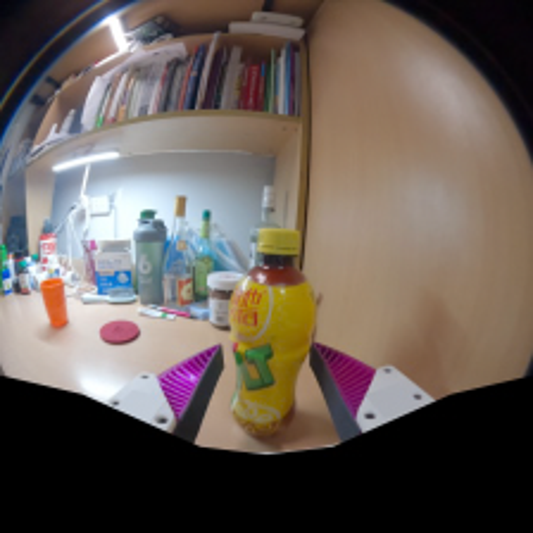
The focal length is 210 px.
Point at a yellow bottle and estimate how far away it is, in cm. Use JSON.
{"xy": [270, 334], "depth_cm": 12.9}
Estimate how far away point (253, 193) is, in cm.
76.3
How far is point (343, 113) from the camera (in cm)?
25.0
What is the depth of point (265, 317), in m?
0.13
